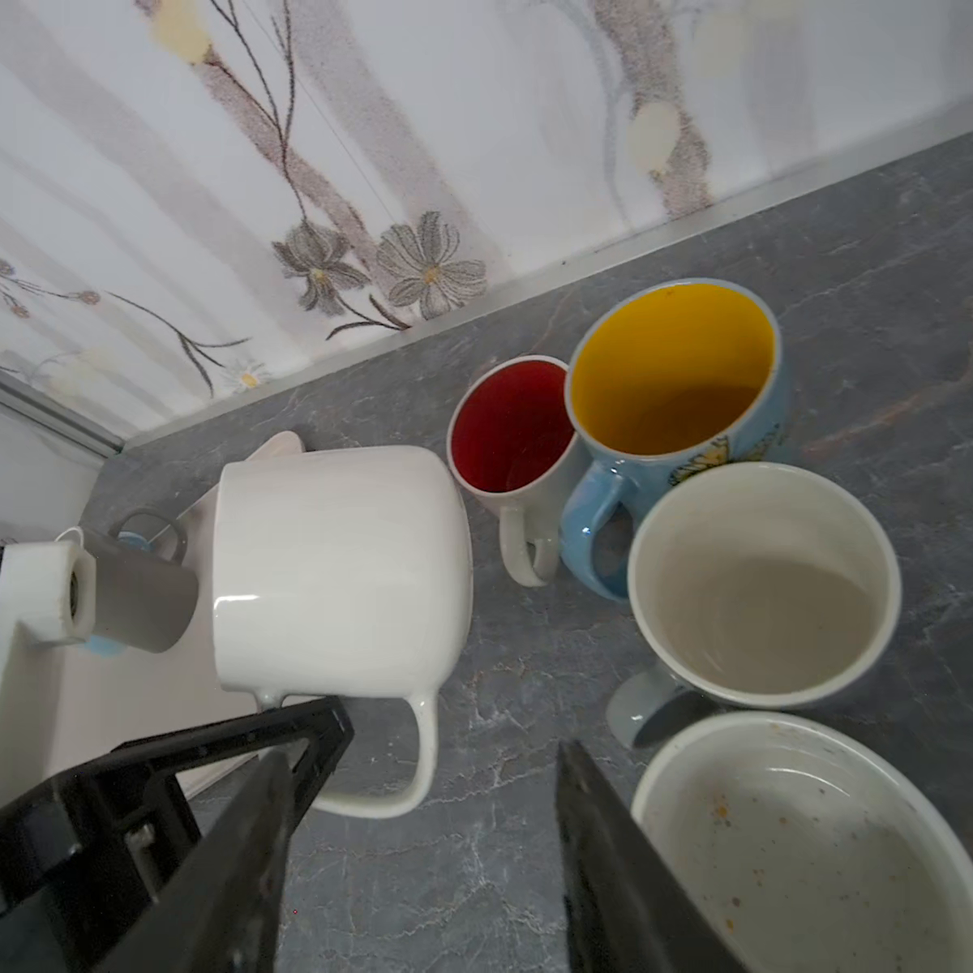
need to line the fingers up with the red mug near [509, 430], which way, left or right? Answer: Right.
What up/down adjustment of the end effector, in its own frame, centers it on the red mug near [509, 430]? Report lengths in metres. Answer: Down 0.050 m.
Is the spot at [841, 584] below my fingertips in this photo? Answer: No.
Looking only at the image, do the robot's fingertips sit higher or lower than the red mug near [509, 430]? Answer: Lower.
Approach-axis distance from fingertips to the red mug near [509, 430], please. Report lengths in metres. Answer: 0.259 m.
